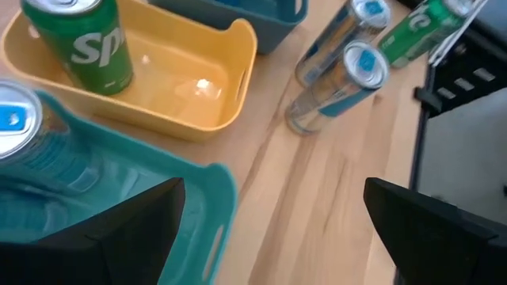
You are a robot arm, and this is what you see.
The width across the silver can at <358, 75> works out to 1.8 inches.
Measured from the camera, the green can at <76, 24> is 7.6 inches away.
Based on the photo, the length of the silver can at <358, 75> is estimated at 5.4 inches.
